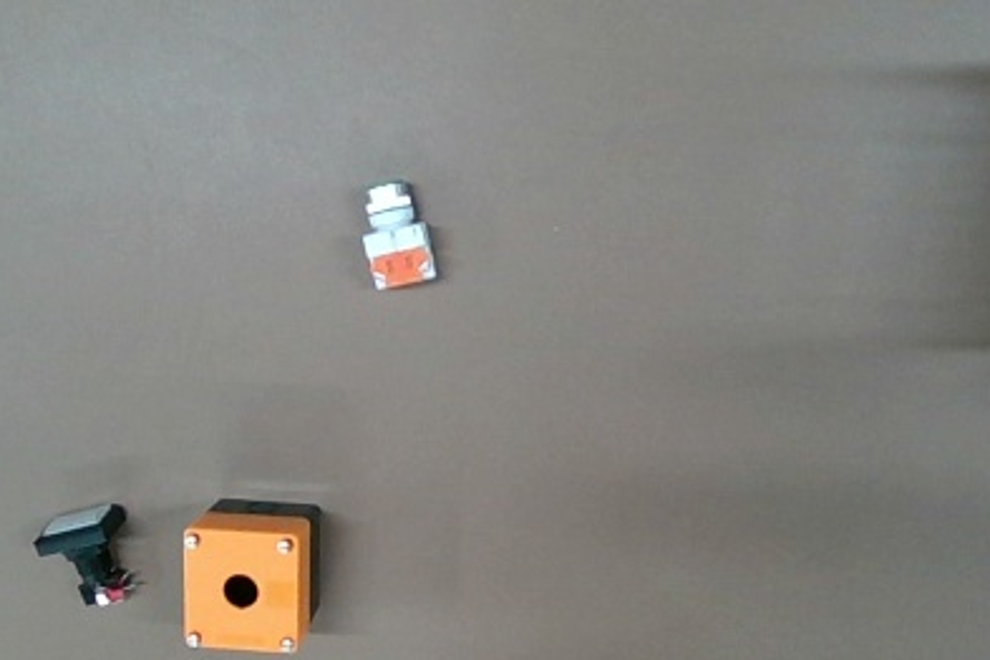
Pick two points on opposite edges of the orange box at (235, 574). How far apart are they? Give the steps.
Actual span: about 8.1 cm
Edge pixels: (183, 573), (317, 577)
Apparent span = sqrt((317 - 183)^2 + (577 - 573)^2) = 134 px
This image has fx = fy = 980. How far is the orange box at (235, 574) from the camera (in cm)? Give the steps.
Depth = focal length * actual span / apparent span = 980 * 8.1 / 134 = 59.2 cm
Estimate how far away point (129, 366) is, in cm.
63.8
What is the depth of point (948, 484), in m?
0.627
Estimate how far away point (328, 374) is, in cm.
63.3
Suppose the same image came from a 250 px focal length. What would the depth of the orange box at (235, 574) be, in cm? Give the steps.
Depth = focal length * actual span / apparent span = 250 * 8.1 / 134 = 15.1 cm
